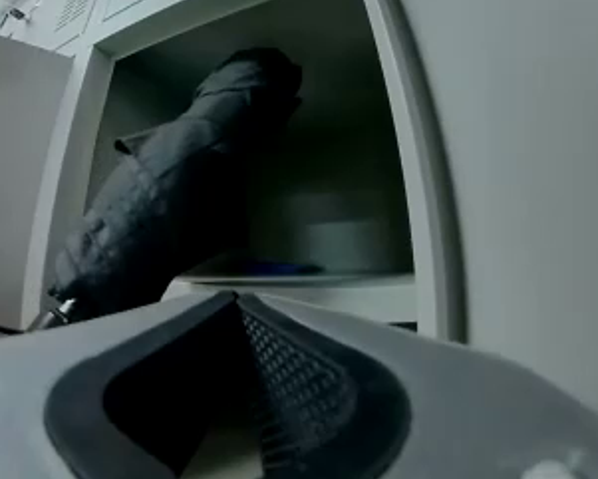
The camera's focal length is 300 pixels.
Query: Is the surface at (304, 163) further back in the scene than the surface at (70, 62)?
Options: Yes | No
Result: Yes
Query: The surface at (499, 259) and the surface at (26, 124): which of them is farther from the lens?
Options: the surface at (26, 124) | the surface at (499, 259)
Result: the surface at (26, 124)
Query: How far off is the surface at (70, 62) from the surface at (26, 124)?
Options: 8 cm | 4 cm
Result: 8 cm
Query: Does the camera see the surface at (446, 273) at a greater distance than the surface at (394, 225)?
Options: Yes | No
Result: No
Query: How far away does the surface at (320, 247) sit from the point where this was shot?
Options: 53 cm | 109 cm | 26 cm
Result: 53 cm
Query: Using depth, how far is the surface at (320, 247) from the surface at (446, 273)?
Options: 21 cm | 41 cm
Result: 41 cm
